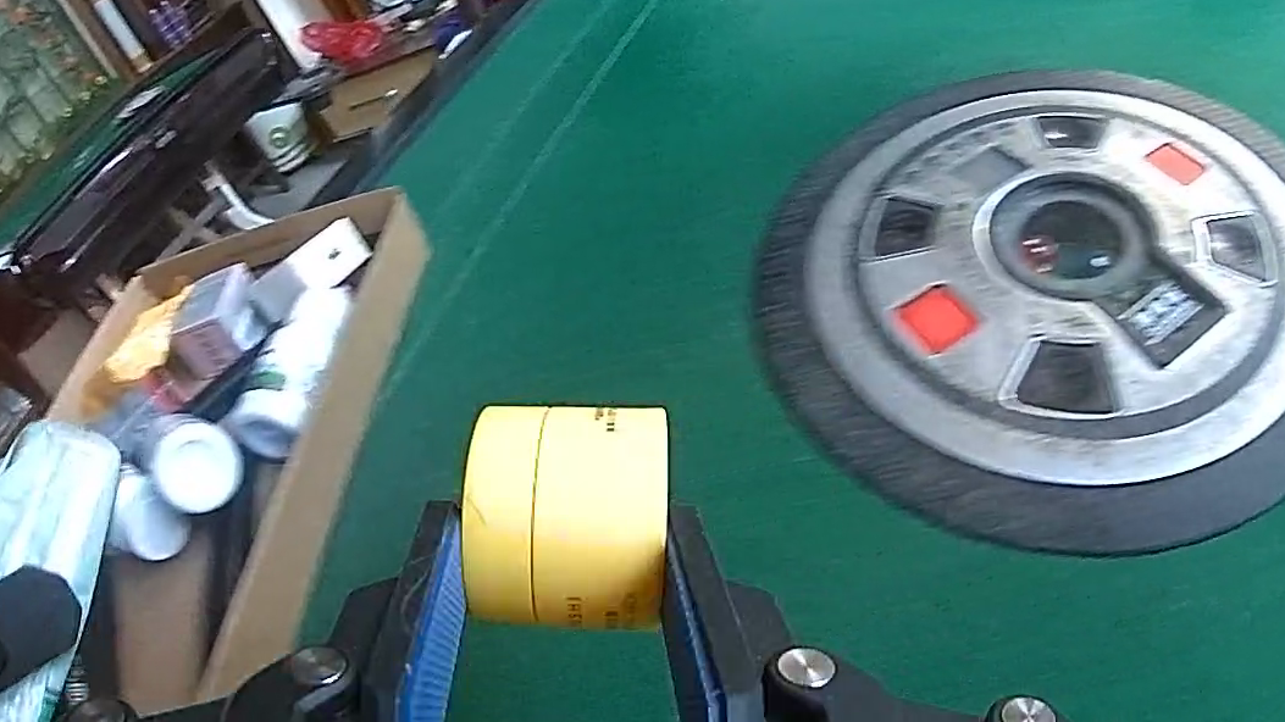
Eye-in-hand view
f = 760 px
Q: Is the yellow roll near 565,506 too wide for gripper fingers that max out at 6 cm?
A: no
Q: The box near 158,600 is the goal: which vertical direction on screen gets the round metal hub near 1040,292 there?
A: down
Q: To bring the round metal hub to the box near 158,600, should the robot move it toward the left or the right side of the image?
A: left
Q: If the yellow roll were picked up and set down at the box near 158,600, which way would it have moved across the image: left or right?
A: left
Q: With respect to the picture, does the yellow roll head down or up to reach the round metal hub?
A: up
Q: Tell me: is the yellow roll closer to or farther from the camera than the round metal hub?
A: closer
